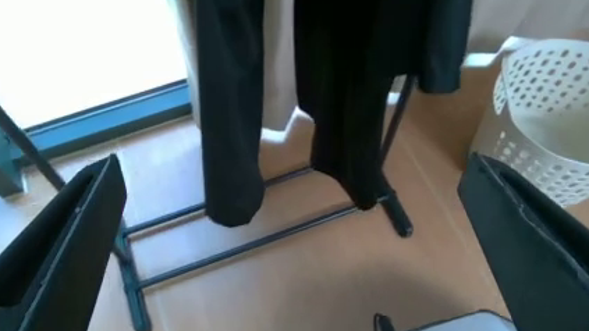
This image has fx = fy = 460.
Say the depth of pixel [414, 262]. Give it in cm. About 121.7 cm.
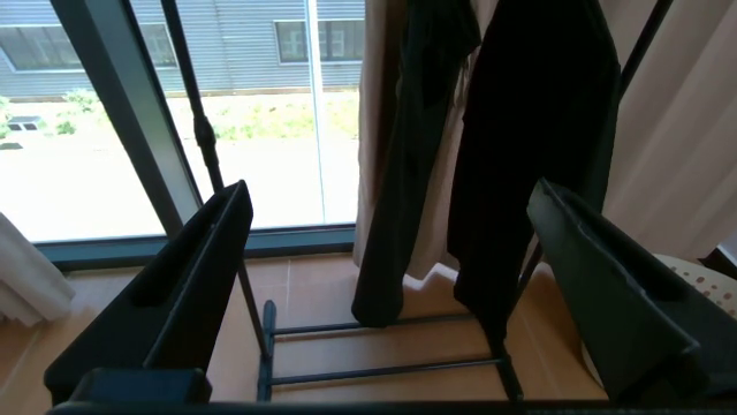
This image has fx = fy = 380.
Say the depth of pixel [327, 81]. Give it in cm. About 112.6 cm.
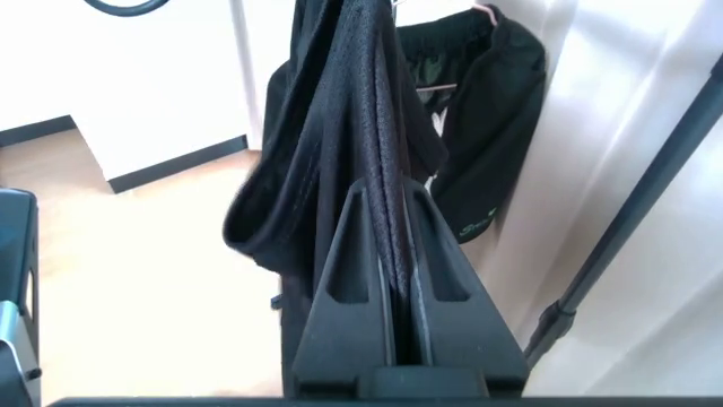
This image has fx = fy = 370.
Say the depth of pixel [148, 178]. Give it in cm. About 182.1 cm.
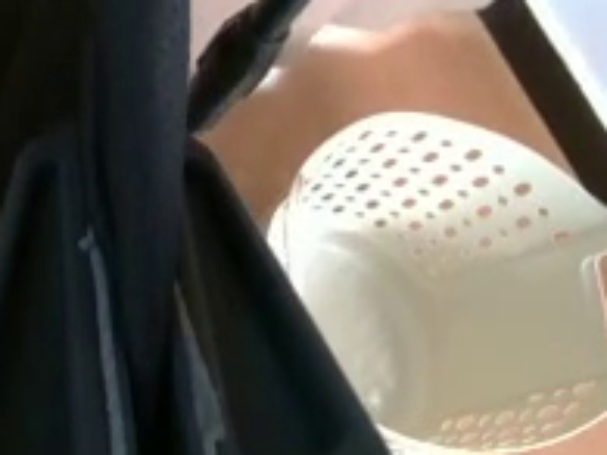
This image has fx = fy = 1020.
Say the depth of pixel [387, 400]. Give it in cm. About 130.9 cm.
